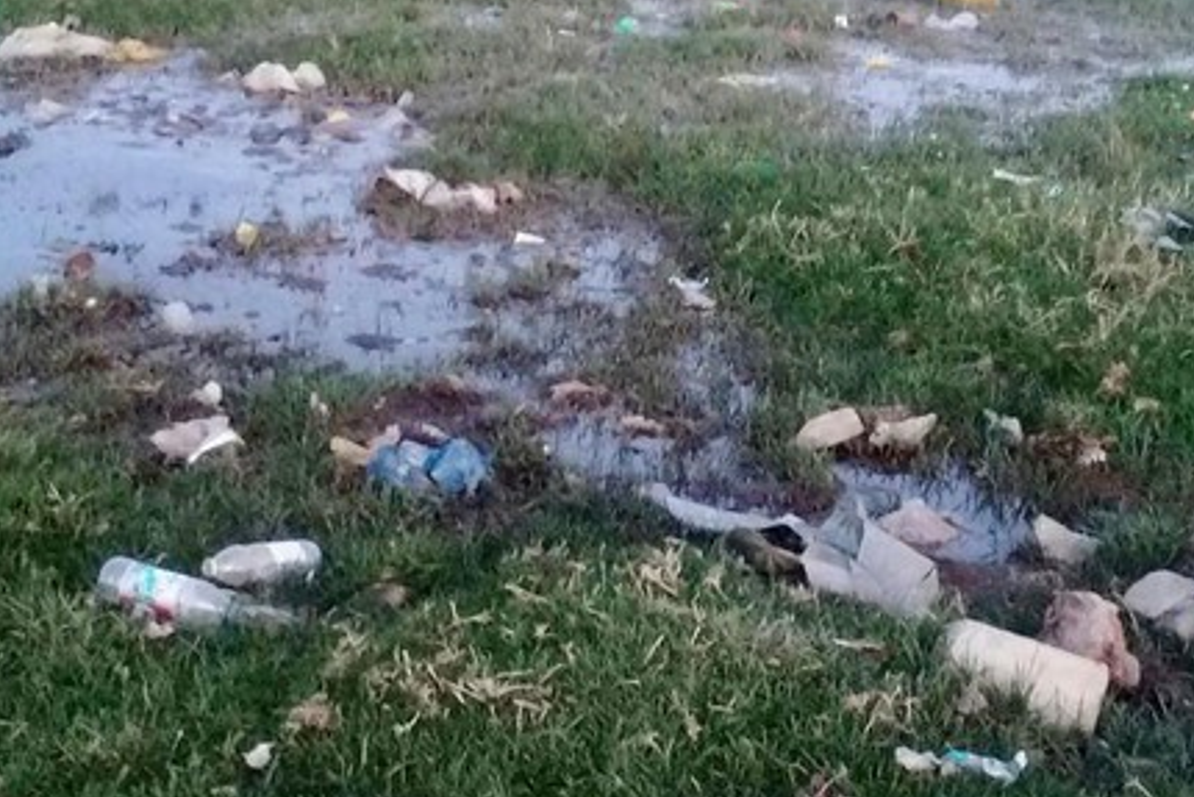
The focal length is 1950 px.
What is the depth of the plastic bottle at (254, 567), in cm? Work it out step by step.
Edges: (200, 570), (322, 558)
Physical size: about 26.3 cm
Size in the image = sqrt((322 - 200)^2 + (570 - 558)^2) = 123 px
Distance from the camera = focal length * physical size / size in the image = 1950 * 26.3 / 123 = 417.0 cm
